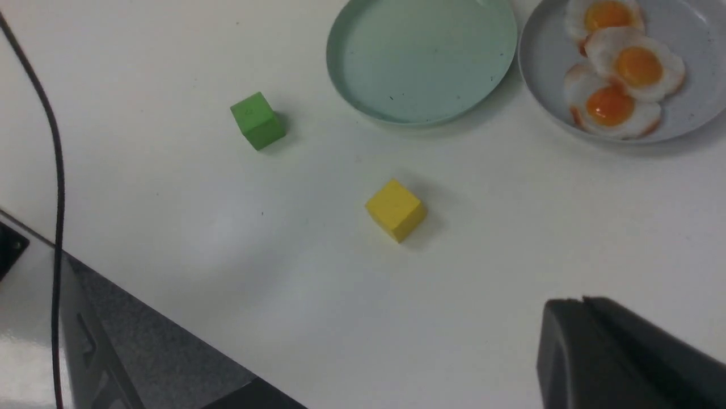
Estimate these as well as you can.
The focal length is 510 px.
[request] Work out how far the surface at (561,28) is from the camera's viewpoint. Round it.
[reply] Around 50 cm
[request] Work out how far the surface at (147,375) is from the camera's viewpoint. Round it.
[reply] Around 129 cm
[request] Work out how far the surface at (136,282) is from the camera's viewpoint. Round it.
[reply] Around 49 cm
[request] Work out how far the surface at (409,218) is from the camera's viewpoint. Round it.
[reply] Around 43 cm
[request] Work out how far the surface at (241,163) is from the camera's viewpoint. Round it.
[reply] Around 52 cm
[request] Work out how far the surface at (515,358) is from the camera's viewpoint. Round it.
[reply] Around 40 cm
